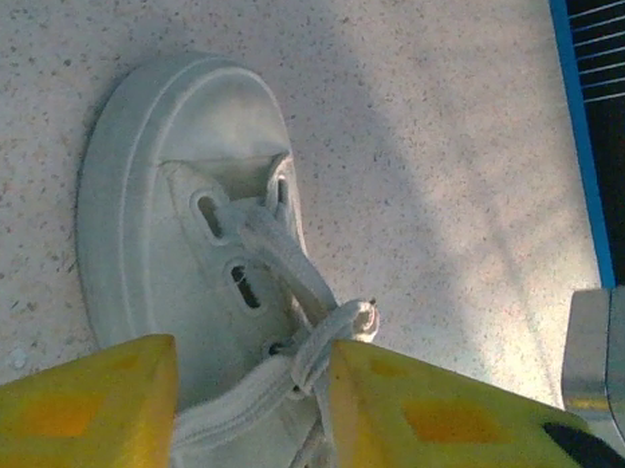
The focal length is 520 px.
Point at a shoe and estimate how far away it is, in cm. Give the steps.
Pixel: (189, 239)
Endpoints: (99, 345), (305, 250)
Size in pixels = √((305 - 99)² + (345 - 250)²) = 227 px
Physical size ≈ 9.6 cm
Depth = focal length × physical size / size in pixels = 520 × 9.6 / 227 = 22.0 cm
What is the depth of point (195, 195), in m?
0.204
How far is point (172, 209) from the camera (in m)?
0.201
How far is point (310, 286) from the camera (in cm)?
19.8
